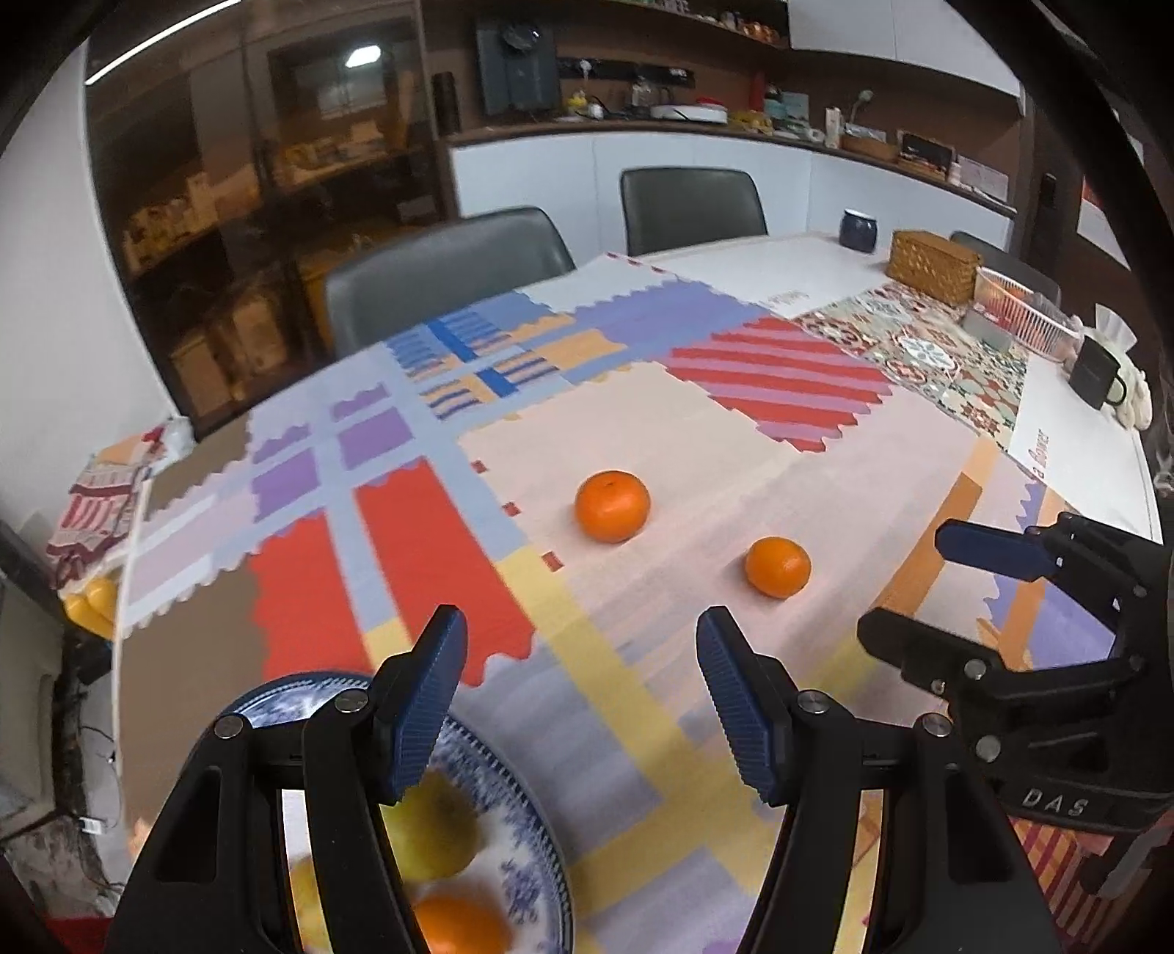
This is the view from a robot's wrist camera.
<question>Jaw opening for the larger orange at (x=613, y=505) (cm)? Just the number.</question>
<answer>4.0</answer>
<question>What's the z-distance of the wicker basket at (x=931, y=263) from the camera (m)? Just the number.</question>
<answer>0.526</answer>
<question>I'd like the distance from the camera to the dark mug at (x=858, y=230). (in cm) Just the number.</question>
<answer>69.8</answer>
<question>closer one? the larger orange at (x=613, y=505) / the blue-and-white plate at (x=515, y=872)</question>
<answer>blue-and-white plate</answer>
